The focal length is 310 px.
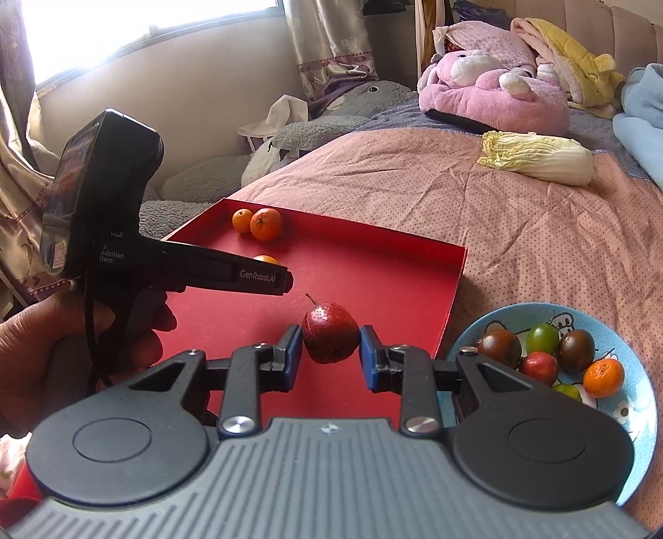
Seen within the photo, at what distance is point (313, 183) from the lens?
48.8 centimetres

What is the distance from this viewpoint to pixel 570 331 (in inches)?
7.82

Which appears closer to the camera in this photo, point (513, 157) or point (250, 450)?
point (250, 450)

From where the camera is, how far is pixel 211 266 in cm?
14.8

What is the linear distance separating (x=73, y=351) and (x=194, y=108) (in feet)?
4.363

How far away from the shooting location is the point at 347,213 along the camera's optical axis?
0.414 metres

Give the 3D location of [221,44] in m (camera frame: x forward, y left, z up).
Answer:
(1.103, 0.501, 0.989)

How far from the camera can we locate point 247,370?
80 millimetres

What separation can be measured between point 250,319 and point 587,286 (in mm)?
353

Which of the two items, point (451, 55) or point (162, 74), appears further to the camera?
point (162, 74)

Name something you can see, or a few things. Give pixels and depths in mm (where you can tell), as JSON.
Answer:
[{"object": "dark red pear-shaped fruit", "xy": [330, 338], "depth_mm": 128}, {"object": "blue bowl", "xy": [638, 394]}]

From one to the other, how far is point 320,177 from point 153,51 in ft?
3.498

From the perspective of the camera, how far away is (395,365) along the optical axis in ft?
0.320

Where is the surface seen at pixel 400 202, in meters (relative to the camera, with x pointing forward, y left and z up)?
(0.418, -0.097, 0.080)

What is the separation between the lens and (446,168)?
0.466 metres

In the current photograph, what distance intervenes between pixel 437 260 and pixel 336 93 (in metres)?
1.283

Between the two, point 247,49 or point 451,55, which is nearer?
point 451,55

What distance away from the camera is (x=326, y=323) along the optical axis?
13.0cm
